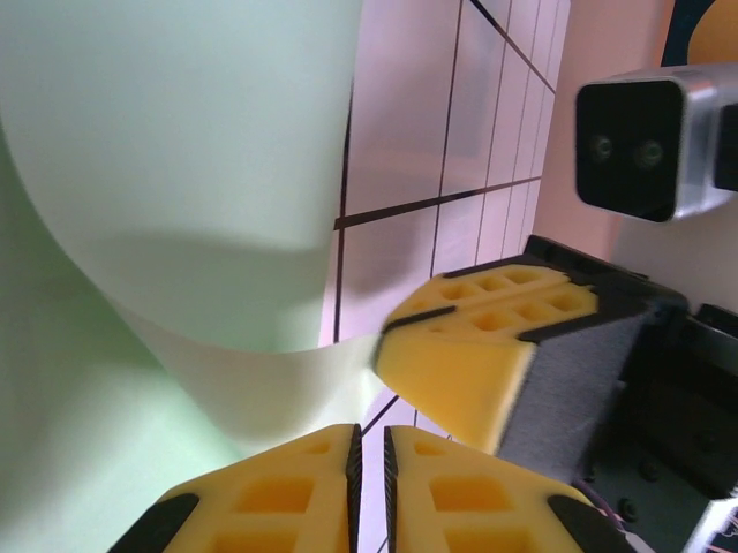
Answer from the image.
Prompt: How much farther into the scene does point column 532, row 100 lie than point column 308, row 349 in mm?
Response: 275

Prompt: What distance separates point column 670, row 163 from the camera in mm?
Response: 127

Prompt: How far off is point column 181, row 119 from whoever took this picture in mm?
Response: 91

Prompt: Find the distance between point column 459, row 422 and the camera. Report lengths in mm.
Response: 120

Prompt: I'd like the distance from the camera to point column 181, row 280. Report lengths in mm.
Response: 99

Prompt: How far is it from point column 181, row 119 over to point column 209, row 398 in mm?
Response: 63

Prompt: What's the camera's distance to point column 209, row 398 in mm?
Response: 109

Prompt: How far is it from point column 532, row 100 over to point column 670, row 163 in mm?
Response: 336

